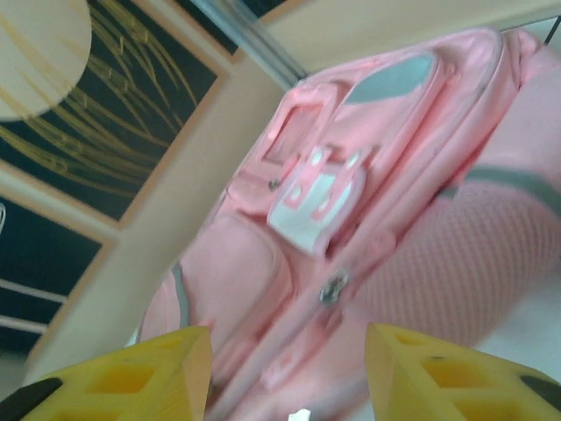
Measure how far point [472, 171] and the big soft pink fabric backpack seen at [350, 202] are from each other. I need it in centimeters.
6.8 cm.
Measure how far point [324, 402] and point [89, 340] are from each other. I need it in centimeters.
57.4 cm.
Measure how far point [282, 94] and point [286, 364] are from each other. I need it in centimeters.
57.8 cm.
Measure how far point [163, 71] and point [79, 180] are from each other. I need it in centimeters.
21.9 cm.
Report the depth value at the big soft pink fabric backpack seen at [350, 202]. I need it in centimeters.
20.1 cm.
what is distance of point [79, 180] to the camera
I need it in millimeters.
535 mm.
